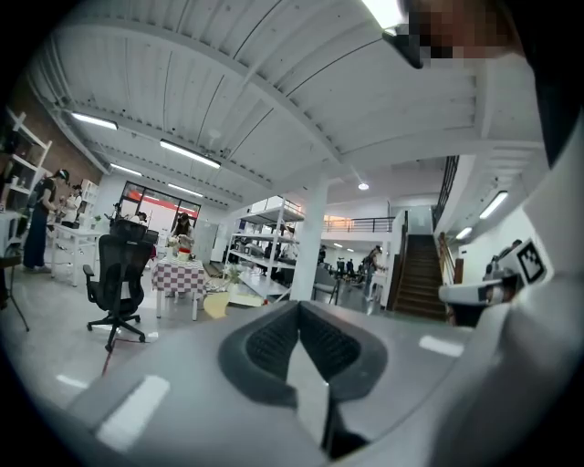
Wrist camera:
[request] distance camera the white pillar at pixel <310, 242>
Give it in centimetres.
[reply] Approx. 205.5 cm.
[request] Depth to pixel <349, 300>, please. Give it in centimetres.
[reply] Approx. 312.9 cm.
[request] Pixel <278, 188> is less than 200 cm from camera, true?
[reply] No.
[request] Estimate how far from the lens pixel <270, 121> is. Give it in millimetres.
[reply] Approx. 1598 mm.
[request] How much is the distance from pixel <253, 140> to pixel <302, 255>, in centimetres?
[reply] Approx. 207.0 cm.
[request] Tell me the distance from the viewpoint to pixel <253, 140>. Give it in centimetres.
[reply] Approx. 201.1 cm.
